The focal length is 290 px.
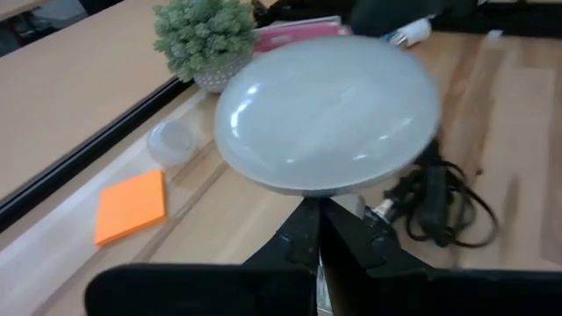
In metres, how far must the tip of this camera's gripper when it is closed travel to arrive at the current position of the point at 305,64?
0.07

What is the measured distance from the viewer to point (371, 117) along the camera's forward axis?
0.11m

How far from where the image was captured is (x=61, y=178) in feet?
1.21

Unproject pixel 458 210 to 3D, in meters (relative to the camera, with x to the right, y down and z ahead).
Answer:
(0.153, 0.043, 0.246)

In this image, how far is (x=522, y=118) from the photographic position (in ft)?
1.00

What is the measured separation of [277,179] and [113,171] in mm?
350

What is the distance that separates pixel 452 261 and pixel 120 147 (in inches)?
16.68

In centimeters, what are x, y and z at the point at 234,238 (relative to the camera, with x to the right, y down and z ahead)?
(-4.6, 7.4, 27.0)

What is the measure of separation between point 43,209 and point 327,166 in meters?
0.40

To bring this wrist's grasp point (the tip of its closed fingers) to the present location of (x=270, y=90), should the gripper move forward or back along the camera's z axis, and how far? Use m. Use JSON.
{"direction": "forward", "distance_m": 0.019}

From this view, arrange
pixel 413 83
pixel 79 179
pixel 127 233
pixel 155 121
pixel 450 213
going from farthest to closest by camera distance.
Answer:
1. pixel 155 121
2. pixel 79 179
3. pixel 127 233
4. pixel 450 213
5. pixel 413 83

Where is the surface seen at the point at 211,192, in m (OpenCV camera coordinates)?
(-0.080, 0.035, 0.315)

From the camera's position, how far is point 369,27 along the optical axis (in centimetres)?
13.5

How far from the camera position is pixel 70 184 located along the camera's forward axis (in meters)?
0.37

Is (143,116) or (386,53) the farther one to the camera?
(143,116)

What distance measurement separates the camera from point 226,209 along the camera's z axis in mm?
296

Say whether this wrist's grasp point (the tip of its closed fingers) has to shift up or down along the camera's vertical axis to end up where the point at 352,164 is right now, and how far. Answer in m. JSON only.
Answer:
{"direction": "up", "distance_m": 0.018}

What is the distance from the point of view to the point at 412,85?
0.11m

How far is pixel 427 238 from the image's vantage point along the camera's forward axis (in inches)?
9.09

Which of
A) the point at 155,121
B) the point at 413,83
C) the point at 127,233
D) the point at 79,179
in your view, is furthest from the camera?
the point at 155,121

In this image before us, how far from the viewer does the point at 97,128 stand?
46.4 centimetres

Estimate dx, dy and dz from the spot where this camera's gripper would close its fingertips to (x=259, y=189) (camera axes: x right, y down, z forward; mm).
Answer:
(-36, 11, 197)

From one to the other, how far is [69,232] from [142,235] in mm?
96

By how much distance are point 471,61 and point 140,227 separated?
0.47 meters

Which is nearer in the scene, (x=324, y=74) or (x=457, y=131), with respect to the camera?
(x=324, y=74)

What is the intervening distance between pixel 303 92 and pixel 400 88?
40 millimetres

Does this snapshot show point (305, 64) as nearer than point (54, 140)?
Yes
